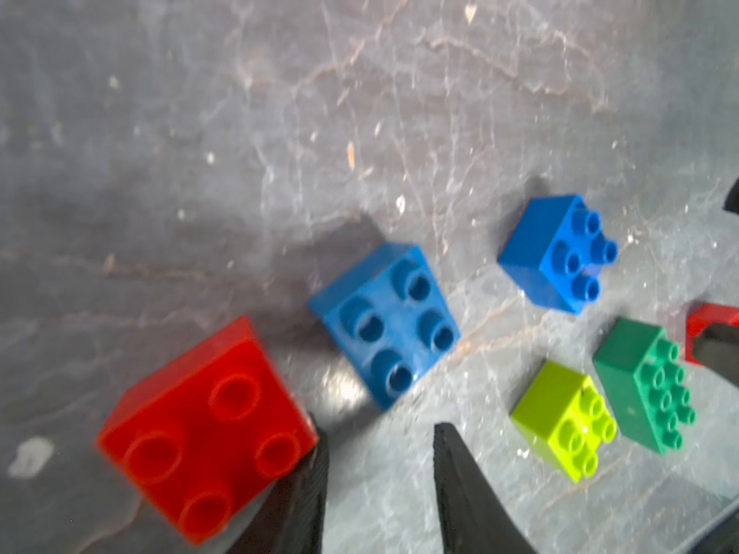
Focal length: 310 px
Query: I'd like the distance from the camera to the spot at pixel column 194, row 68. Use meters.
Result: The depth is 0.074 meters.
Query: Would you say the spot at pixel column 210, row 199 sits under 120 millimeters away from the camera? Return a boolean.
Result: True
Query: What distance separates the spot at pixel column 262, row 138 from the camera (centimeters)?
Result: It's 8.2 centimeters away.
